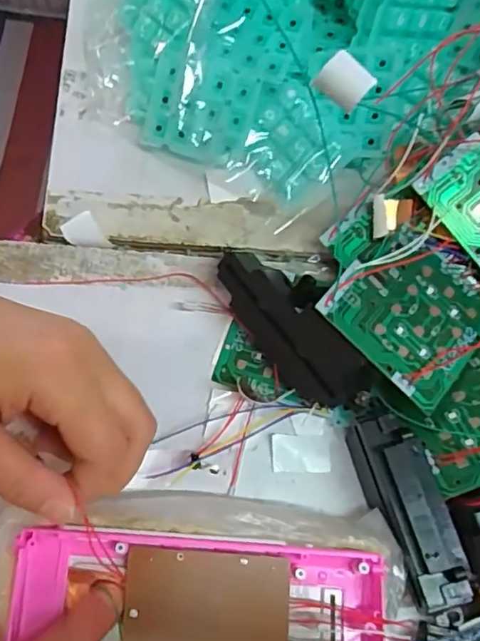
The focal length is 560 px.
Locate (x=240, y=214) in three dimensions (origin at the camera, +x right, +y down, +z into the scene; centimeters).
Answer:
(-0.2, -5.9, 34.2)

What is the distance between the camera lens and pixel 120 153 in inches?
13.64

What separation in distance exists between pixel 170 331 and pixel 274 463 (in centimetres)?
9.2

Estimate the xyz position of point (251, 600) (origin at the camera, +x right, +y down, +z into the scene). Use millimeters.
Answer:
(5, 126, 239)

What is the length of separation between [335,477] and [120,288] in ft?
0.52

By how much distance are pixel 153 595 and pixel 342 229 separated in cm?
21.2

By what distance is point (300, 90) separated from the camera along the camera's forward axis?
344mm

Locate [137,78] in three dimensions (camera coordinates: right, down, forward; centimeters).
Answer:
(-6.2, -13.7, 34.2)

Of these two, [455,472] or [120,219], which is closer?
[455,472]

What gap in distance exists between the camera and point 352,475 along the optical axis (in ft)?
1.00

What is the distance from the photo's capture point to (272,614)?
23.8 centimetres

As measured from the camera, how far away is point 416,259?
0.30 m

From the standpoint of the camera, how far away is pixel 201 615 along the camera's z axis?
0.23m

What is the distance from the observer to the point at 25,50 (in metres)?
1.23

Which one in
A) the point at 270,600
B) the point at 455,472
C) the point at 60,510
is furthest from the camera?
the point at 455,472

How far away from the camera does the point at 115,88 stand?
0.34 m

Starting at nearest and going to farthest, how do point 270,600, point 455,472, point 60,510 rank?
1. point 60,510
2. point 270,600
3. point 455,472

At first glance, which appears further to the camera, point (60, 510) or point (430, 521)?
point (430, 521)

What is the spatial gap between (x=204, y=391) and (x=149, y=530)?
9.0cm

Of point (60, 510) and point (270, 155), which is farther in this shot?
point (270, 155)

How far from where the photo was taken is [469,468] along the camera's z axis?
27.4 centimetres

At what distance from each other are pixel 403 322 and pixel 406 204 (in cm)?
6.7
